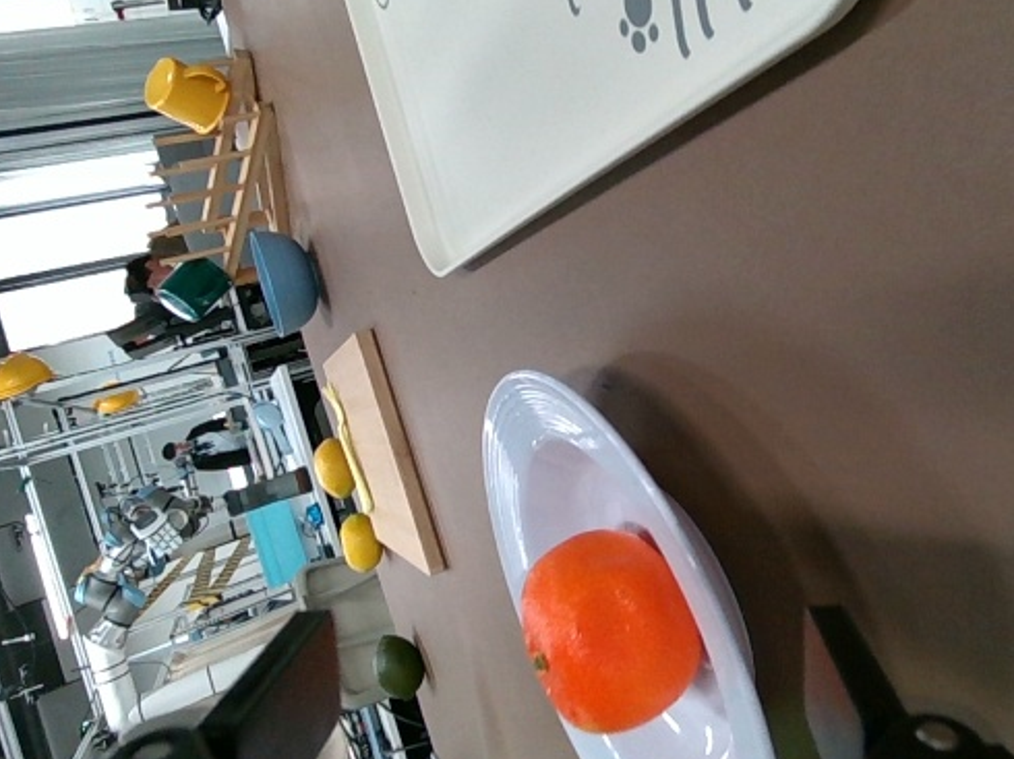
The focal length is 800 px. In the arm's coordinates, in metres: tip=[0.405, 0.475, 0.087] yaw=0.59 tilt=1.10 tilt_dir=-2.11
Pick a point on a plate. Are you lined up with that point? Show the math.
Plate: at (563, 478)
Where the gripper would land if lowered straight down: (884, 478)
Error right in the image ≈ -0.149 m
Error up in the image ≈ -0.098 m
Image right, in the arm's axes = (cos(yaw), sin(yaw)) = (cos(0.59), sin(0.59)) = (0.831, 0.556)
Image up, in the arm's axes = (-sin(yaw), cos(yaw)) = (-0.556, 0.831)
Move = error right · image right + error up · image up = -0.149 · (0.831, 0.556) + (-0.098) · (-0.556, 0.831) = (-0.069, -0.164) m
Goal = tip + move = (0.405, 0.475) + (-0.069, -0.164) = (0.336, 0.311) m
Distance to move = √((-0.069)² + (-0.164)²) = 0.178 m
Lined up (within 0.02 m)? 0.178 ≥ 0.02, so no
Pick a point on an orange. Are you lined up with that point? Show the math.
Orange: at (613, 644)
Where the gripper would land if lowered straight down: (884, 478)
Error right in the image ≈ -0.065 m
Error up in the image ≈ -0.104 m
Image right, in the arm's axes = (cos(yaw), sin(yaw)) = (cos(0.59), sin(0.59)) = (0.831, 0.556)
Image up, in the arm's axes = (-sin(yaw), cos(yaw)) = (-0.556, 0.831)
Move = error right · image right + error up · image up = -0.065 · (0.831, 0.556) + (-0.104) · (-0.556, 0.831) = (0.004, -0.123) m
Goal = tip + move = (0.405, 0.475) + (0.004, -0.123) = (0.409, 0.352) m
Distance to move = √(0.004² + (-0.123)²) = 0.123 m
Lined up (within 0.02 m)? 0.123 ≥ 0.02, so no
